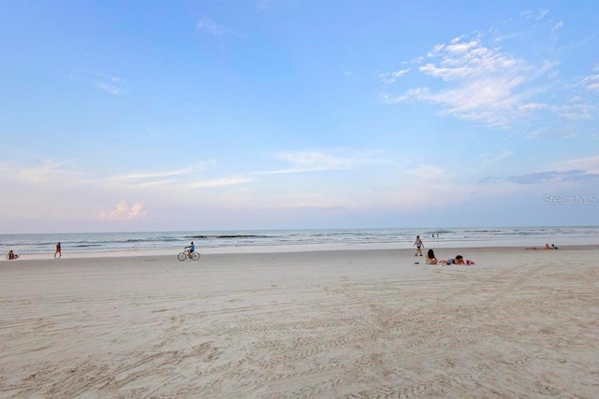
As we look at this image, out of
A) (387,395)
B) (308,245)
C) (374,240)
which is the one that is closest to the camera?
(387,395)

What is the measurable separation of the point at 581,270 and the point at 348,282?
10106mm

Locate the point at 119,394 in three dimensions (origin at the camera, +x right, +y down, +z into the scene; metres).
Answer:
(-2.14, 2.33, 4.39)

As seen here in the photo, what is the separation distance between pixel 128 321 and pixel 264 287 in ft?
16.4

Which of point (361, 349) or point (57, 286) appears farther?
point (57, 286)

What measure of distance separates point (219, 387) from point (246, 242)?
53473mm

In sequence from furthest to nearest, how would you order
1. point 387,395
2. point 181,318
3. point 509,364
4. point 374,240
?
point 374,240 > point 181,318 > point 509,364 > point 387,395

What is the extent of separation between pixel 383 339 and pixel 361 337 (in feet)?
1.21

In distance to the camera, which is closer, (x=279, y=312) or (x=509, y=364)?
(x=509, y=364)

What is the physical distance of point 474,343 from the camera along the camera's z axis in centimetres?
605

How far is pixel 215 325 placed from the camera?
7.33 m

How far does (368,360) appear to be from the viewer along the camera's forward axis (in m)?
5.36

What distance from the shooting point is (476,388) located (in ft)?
14.5

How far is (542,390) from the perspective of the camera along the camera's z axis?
4.35m

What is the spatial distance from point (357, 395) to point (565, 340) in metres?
4.16

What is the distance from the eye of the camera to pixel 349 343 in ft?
20.1

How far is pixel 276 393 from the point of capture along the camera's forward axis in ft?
14.3

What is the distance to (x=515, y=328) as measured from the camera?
6.88m

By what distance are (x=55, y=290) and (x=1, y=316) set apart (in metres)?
4.10

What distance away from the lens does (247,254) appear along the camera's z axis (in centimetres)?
2920

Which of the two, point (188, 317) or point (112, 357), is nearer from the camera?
point (112, 357)

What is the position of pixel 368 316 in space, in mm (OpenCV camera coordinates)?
(1476, 2511, 7922)

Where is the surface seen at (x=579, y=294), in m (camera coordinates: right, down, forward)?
(7.58, 2.58, 9.98)
